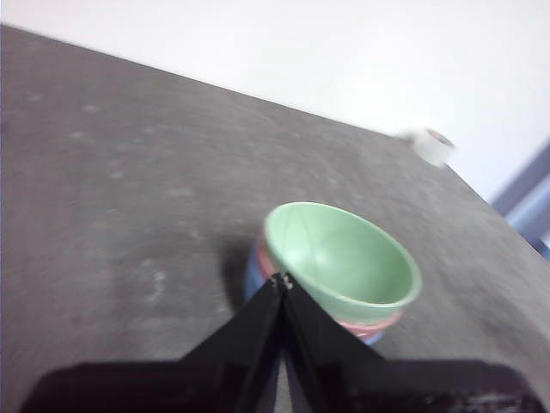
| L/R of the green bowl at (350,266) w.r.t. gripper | right |
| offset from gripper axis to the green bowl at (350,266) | 77 mm to the right, then 144 mm down |
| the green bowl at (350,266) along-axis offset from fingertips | 272 mm |
